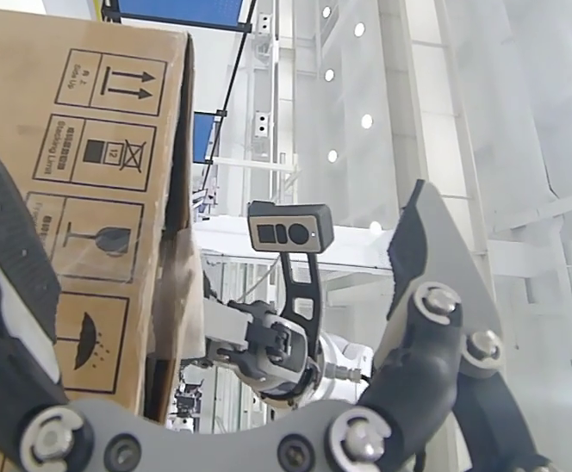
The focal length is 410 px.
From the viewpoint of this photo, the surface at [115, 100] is 6.8 inches away.
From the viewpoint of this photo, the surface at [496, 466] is 3.2 inches away.
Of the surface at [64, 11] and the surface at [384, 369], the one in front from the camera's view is the surface at [384, 369].
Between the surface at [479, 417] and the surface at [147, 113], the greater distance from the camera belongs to the surface at [147, 113].
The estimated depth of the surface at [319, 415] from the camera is 2.8 inches.
